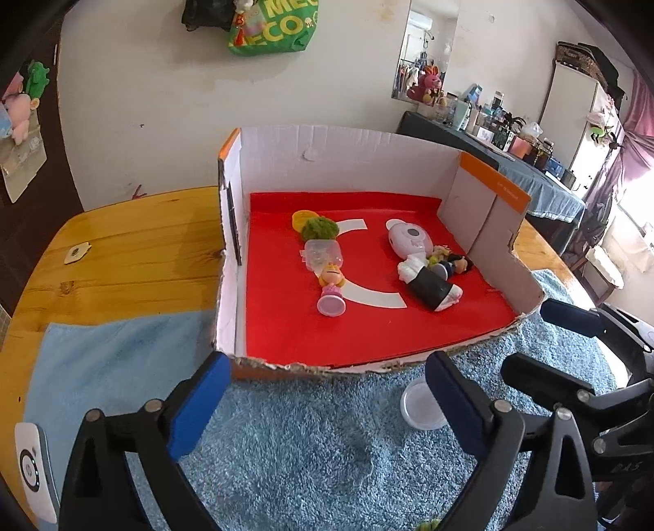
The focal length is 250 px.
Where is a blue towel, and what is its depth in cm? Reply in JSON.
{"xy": [327, 449], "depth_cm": 13.3}
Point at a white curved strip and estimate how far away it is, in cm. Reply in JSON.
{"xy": [368, 294], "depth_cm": 21.9}
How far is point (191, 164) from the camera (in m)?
0.995
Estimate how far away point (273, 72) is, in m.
0.785
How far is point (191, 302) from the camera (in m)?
0.200
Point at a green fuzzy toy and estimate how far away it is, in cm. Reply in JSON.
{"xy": [321, 229], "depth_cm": 24.1}
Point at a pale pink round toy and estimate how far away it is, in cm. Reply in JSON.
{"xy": [409, 239], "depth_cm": 24.8}
